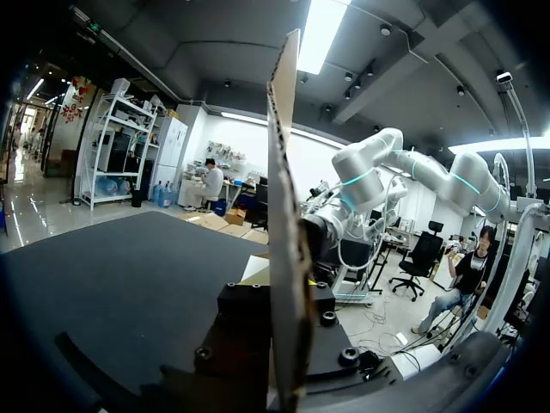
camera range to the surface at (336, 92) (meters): 3.33
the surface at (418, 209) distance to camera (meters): 5.02
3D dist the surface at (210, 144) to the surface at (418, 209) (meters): 7.17
